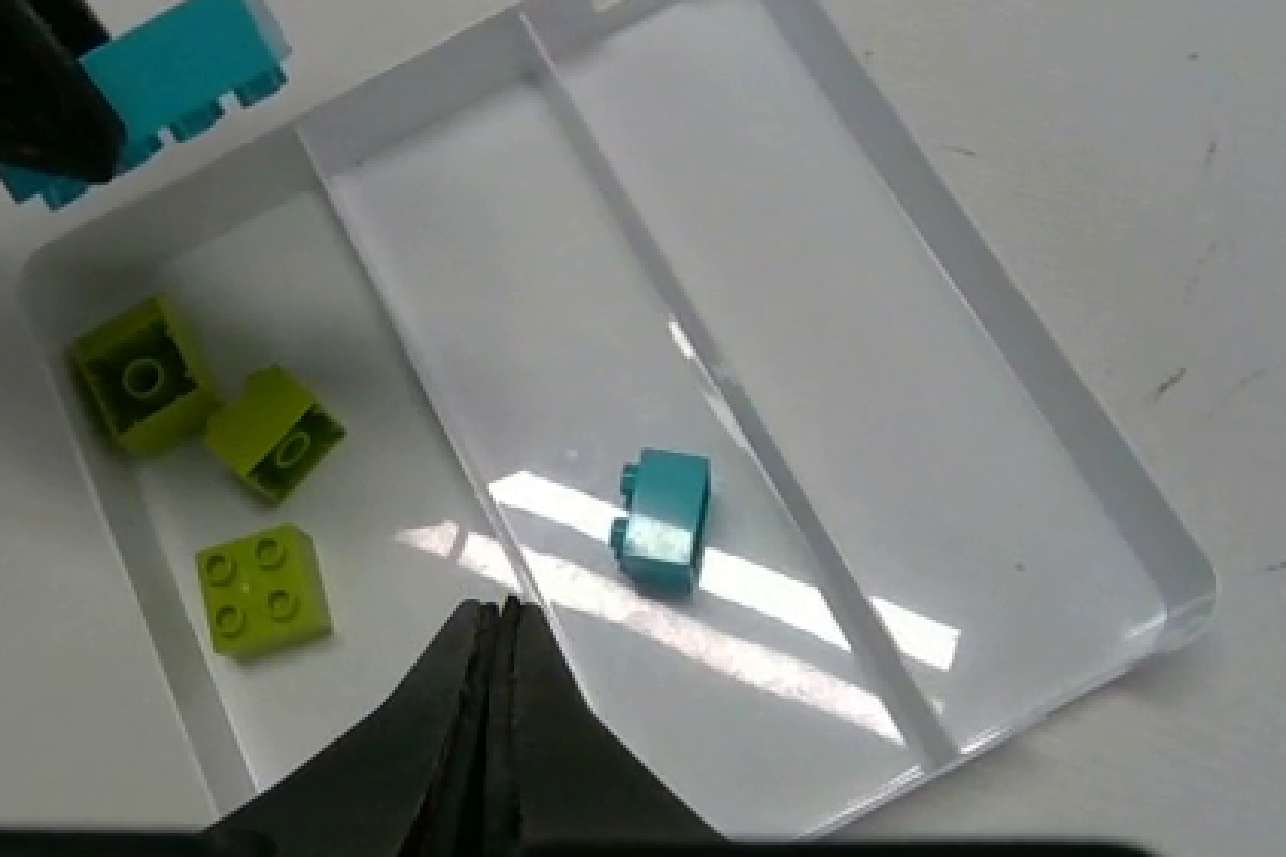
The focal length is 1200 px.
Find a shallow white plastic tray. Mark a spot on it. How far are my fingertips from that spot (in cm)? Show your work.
Where the fingertips would meet: at (500, 634), depth ≈ 14.9 cm
Shallow white plastic tray: at (588, 238), depth ≈ 38.7 cm
Ahead = object depth - fingertip depth = 38.7 - 14.9 = 23.8 cm
Right of the fingertips ≈ 1.8 cm
Down from the fingertips ≈ -10.2 cm
Straight-line distance = sqrt(ahead^2 + right^2 + down^2) = sqrt(23.8^2 + 1.8^2 + (-10.2)^2) = 26.0 cm
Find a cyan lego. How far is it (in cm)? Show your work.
Pixel: (667, 484)
Opposite edges: (626, 516), (704, 526)
Size in pixels = sqrt((704 - 626)^2 + (526 - 516)^2) = 79 px
True size ≈ 2.2 cm
Depth = focal length * true size / size in pixels = 1200 * 2.2 / 79 = 33.4 cm
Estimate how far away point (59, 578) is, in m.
0.385
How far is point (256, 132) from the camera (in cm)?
41.9
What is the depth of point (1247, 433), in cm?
34.3
